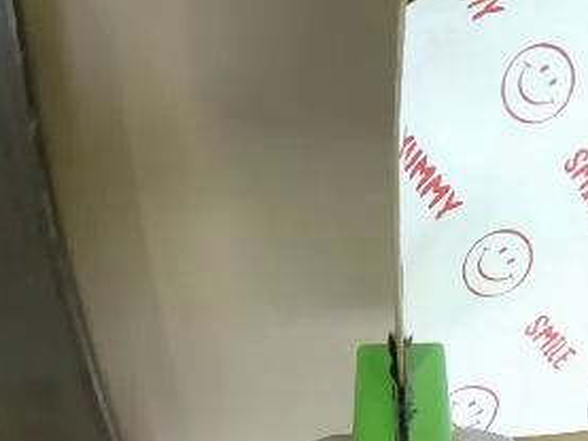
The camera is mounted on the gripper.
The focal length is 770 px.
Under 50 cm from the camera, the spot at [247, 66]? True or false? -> true
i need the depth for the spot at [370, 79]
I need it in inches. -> 9.1 in
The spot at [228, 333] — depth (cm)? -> 27.4 cm
